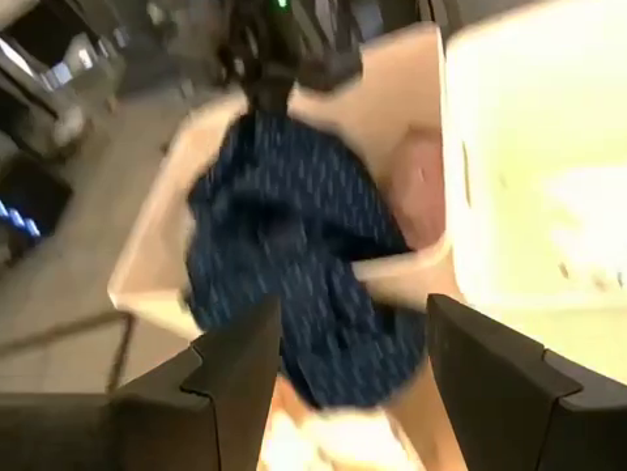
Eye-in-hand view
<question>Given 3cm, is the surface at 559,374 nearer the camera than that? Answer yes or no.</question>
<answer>No.</answer>
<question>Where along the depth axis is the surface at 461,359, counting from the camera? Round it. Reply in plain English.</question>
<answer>Roughly 8cm.</answer>
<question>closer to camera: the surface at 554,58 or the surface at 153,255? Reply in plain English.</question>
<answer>It looks like the surface at 554,58 is nearer.</answer>
